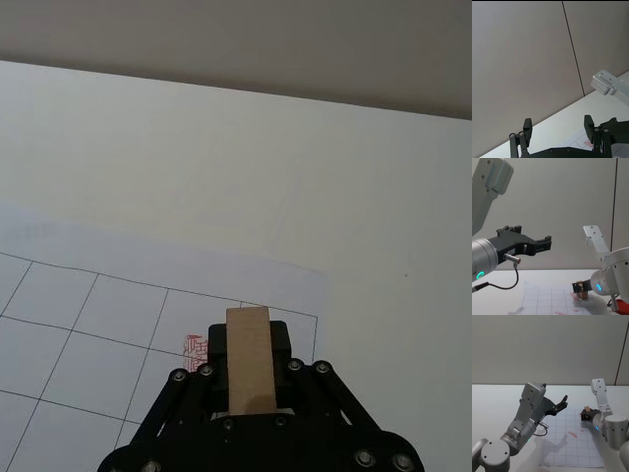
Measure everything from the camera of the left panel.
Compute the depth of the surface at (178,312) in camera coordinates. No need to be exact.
~196 mm
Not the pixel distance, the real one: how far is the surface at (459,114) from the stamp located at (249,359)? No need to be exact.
~244 mm
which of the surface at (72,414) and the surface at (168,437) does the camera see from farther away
the surface at (72,414)
